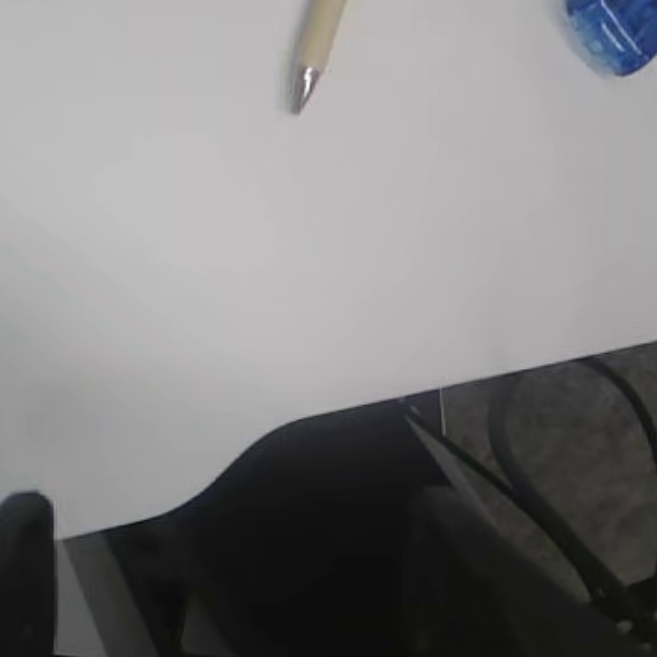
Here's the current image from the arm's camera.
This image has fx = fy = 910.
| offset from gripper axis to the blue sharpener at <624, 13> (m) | right: 0.15, up: 0.06 |
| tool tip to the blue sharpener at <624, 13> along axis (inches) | 10 |
